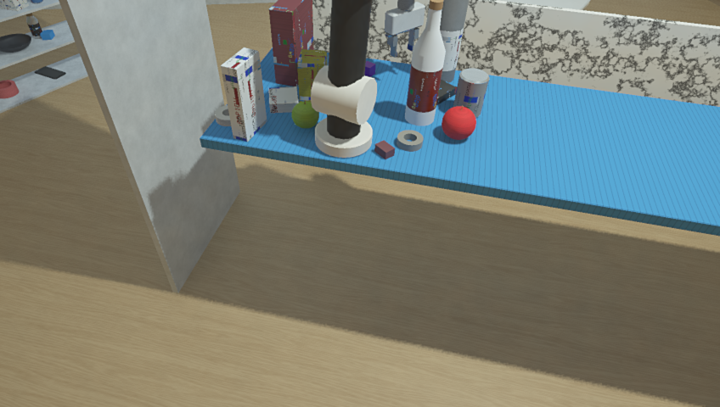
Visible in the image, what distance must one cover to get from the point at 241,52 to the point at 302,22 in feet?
0.930

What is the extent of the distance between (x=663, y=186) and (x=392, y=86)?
28.19 inches

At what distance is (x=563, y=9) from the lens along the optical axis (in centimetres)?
149.5

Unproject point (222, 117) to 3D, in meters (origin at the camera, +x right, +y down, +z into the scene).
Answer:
(-0.339, -0.212, 1.168)

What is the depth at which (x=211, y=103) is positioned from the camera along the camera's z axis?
1.624 meters

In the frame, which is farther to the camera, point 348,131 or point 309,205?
point 309,205

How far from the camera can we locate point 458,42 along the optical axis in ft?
4.241

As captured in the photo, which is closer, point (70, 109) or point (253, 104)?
point (253, 104)

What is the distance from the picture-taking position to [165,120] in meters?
1.369

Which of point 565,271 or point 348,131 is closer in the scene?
point 348,131

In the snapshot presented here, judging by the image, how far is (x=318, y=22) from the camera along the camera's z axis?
66.63 inches

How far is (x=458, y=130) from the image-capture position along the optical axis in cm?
112.3

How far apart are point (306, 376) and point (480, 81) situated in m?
0.975

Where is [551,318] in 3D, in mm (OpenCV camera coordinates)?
(650, 391, 1613)

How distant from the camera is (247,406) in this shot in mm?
1359

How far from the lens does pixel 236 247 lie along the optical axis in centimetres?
178.9

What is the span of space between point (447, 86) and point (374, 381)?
888 millimetres

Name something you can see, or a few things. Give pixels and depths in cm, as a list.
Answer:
- block (385, 149): 109.5 cm
- box (244, 93): 105.8 cm
- can (471, 90): 117.7 cm
